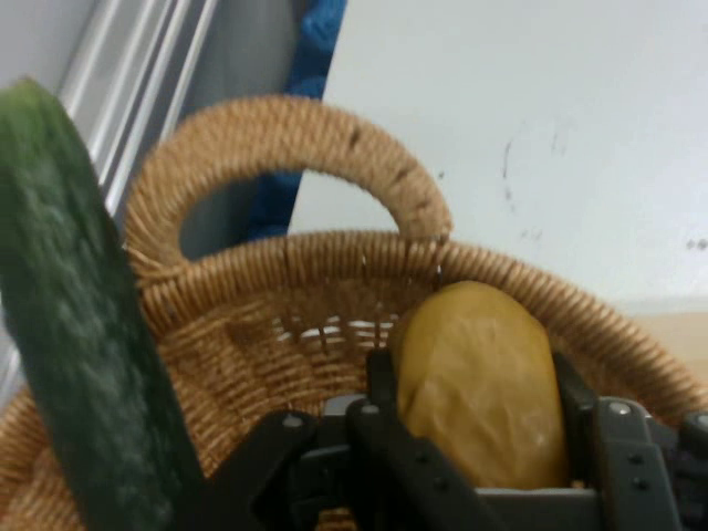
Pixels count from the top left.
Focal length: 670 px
Question: What's the camera depth reading for the cucumber at <77, 332>?
Answer: Roughly 19.0 centimeters.

Question: How much more distant than point <635, 477> is point <195, 403>?
Answer: Roughly 16.6 centimeters.

Question: Looking at this photo, what's the depth of point <324, 172>?
Answer: Roughly 19.5 centimeters.

Question: Need to know the nearer one: the yellow potato at <478, 383> or point <230, 362>.
Answer: The yellow potato at <478, 383>.

Question: need distance point <230, 362> to the yellow potato at <478, 383>
Answer: Roughly 14.2 centimeters.

Question: Say the depth of point <407, 23>.
Answer: Roughly 38.4 centimeters.

Question: what depth is point <99, 409> at
Answer: Roughly 18.8 centimeters.

Question: What's the depth to point <624, 90>?
Answer: Roughly 33.8 centimeters.

